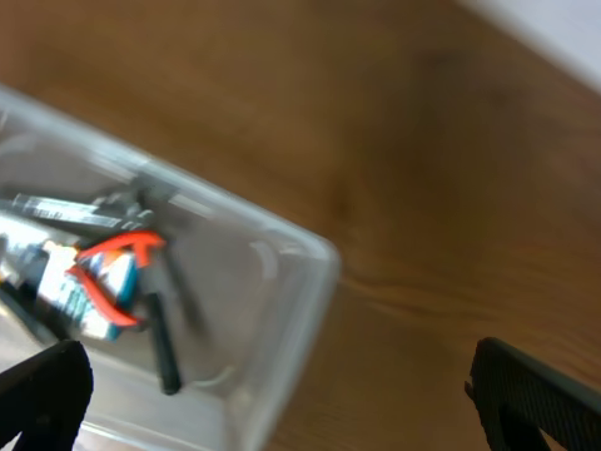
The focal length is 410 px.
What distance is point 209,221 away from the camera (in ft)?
1.26

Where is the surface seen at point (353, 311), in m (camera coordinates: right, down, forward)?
(0.053, 0.087, 0.419)

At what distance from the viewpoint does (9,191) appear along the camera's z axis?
1.114ft

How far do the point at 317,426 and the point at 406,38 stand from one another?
414 millimetres

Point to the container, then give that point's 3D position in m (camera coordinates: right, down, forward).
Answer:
(296, 318), at (-0.005, 0.092, 0.403)

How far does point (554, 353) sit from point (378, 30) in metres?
0.41

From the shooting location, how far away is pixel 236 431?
386mm

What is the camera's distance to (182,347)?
0.38 metres

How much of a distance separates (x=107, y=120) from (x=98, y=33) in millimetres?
83

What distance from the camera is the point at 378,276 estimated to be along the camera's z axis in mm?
427

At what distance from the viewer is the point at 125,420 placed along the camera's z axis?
36.2 cm

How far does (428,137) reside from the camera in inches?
17.53

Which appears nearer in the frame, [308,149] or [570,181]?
[308,149]

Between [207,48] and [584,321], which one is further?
[584,321]

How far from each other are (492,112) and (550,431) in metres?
0.46

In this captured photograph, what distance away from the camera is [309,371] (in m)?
0.41

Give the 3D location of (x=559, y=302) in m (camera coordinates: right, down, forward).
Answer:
(0.294, 0.088, 0.481)

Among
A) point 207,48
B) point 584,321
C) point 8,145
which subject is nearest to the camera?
point 8,145

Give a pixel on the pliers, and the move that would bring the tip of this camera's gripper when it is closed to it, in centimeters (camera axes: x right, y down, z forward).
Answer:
(104, 298), offset (-15.8, 2.7, 23.6)
